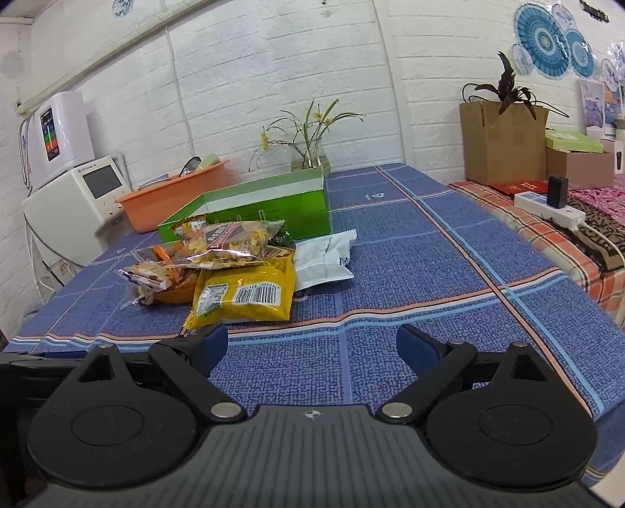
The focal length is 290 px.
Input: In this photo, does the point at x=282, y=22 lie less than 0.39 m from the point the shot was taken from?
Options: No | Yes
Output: No
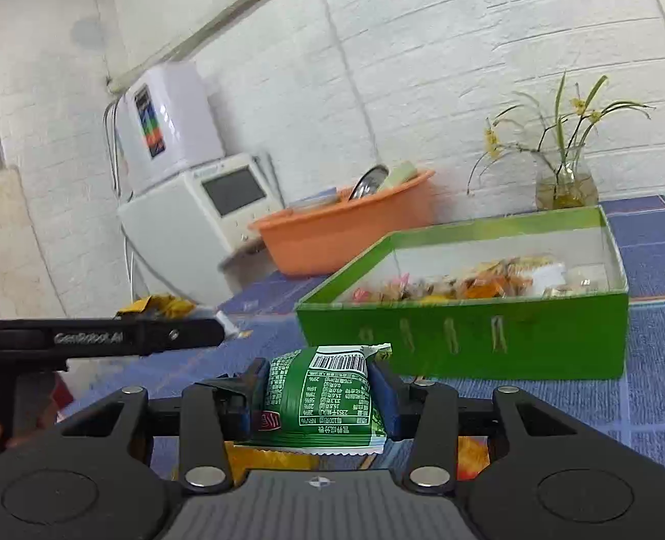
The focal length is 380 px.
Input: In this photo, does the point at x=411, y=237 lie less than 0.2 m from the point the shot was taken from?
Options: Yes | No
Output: No
